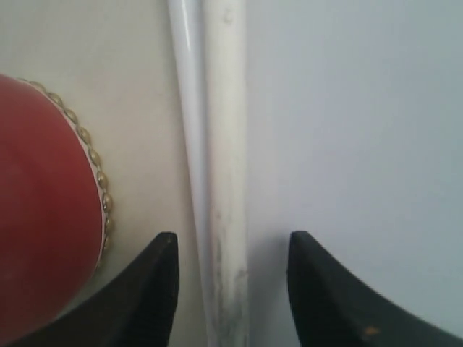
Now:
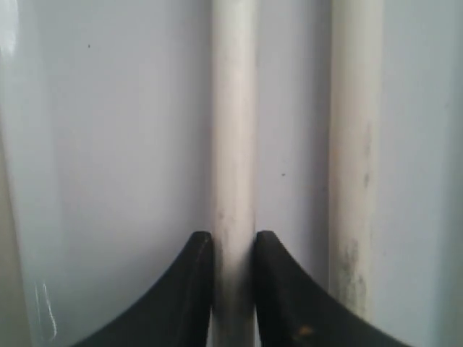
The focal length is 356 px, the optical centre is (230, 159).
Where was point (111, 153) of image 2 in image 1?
[320, 125]
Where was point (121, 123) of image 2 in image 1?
[337, 84]
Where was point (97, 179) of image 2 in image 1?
[297, 159]
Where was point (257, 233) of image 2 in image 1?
on the gripper
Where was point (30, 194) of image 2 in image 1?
[210, 178]
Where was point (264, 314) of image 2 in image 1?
on the gripper
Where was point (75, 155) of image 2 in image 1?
[269, 130]
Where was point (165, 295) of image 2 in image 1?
on the gripper
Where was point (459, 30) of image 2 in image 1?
out of view
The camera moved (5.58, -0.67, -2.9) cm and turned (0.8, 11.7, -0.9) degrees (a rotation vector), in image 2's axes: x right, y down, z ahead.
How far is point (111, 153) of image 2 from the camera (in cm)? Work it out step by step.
Match in image 1: (320, 125)
Lens distortion: small
Corrected for the turn = (320, 125) rotated by (-0.8, -11.7, 0.9) degrees = (246, 132)
Shift in x = 246 - 111 = 135 px
Pixels from centre = 246 - 230 = 16 px
Depth = (focal length * move right - pixels from centre * move ahead) / shift = (356 * 5.58 - 16 * (-2.9)) / 135 = (1986.48 - (-46.4)) / 135 = 2032.88 / 135 = 15.1 cm
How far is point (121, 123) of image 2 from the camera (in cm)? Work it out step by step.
Match in image 1: (337, 84)
Lens distortion: small
Corrected for the turn = (337, 84) rotated by (-0.8, -11.7, 0.9) degrees = (262, 93)
Shift in x = 262 - 121 = 141 px
Pixels from centre = 262 - 230 = 32 px
Depth = (focal length * move right - pixels from centre * move ahead) / shift = (356 * 5.58 - 32 * (-2.9)) / 141 = (1986.48 - (-92.8)) / 141 = 2079.28 / 141 = 14.7 cm
